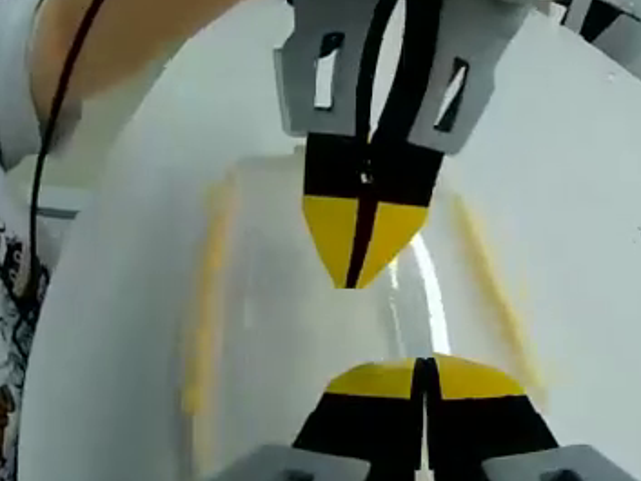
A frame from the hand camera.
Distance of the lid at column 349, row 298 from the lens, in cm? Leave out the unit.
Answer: 25.9
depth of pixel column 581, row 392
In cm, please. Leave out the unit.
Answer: 20.5
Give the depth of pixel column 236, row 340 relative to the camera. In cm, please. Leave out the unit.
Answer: 23.2
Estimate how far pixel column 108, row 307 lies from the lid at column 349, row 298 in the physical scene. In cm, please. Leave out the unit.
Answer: 17.2
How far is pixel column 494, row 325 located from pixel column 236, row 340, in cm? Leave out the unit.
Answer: 17.4
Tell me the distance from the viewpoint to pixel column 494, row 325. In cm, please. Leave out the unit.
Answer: 24.6
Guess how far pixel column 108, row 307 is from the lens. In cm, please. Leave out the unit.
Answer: 23.5
